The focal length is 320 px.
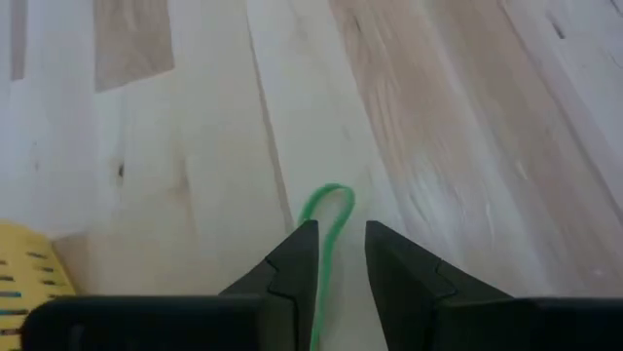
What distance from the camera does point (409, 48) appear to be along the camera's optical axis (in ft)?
0.49

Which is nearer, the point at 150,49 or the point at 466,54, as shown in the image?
the point at 466,54

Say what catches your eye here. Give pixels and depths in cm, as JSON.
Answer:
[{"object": "desk", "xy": [438, 117], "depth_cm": 13.9}]

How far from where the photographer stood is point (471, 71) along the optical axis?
143 millimetres

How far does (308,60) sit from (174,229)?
0.334ft

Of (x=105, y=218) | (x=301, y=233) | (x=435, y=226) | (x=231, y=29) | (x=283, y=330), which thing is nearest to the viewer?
(x=283, y=330)

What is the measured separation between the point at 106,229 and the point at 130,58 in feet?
0.31

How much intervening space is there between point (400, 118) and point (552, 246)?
0.252 feet

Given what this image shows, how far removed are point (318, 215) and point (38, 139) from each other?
0.16 meters

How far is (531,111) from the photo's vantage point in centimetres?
13.3

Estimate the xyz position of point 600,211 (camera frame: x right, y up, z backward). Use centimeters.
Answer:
(10.9, -1.2, -11.9)

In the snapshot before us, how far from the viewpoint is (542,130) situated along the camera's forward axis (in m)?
0.13

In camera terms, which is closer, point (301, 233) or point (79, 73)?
point (301, 233)

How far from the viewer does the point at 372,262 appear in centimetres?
9.6

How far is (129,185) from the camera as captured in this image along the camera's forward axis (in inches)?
5.91

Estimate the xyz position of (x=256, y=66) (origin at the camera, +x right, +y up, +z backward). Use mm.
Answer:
(-28, 56, -160)

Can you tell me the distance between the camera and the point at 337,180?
137 mm

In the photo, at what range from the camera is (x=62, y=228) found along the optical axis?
0.487ft
